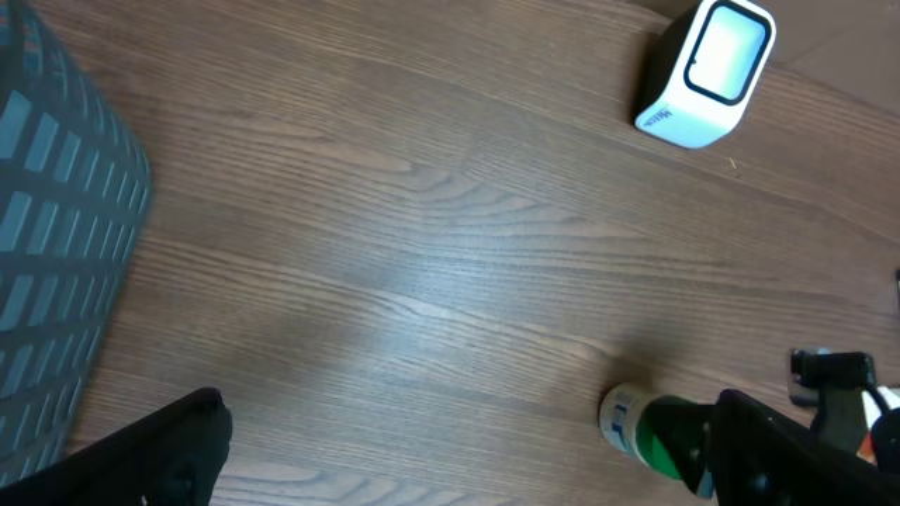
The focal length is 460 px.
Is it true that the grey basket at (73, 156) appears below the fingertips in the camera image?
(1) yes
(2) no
2
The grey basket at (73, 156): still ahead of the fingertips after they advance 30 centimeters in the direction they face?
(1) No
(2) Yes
1
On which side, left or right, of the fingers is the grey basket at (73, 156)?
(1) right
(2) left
2
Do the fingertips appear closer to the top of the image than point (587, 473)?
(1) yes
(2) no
1
